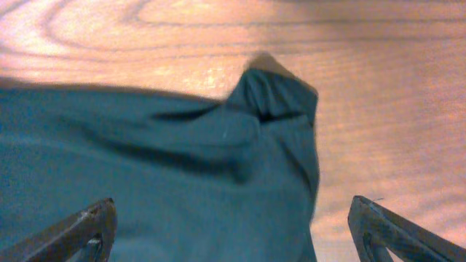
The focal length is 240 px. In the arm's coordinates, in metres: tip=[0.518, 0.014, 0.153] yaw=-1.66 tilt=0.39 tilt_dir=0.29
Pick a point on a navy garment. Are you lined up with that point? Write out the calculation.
Navy garment: at (202, 164)
Going straight down, the gripper lands at: (253, 153)
Error right in the image ≈ -0.055 m
Error up in the image ≈ -0.015 m
Image right, in the arm's axes = (cos(yaw), sin(yaw)) = (cos(-1.66), sin(-1.66)) = (-0.089, -0.996)
Image up, in the arm's axes = (-sin(yaw), cos(yaw)) = (0.996, -0.089)
Move = error right · image right + error up · image up = -0.055 · (-0.089, -0.996) + (-0.015) · (0.996, -0.089) = (-0.010, 0.056) m
New position = tip + move = (0.518, 0.014) + (-0.010, 0.056) = (0.508, 0.070) m
Length of the move = √((-0.010)² + 0.056²) = 0.057 m
Lined up (within 0.02 m)? 0.057 ≥ 0.02, so no
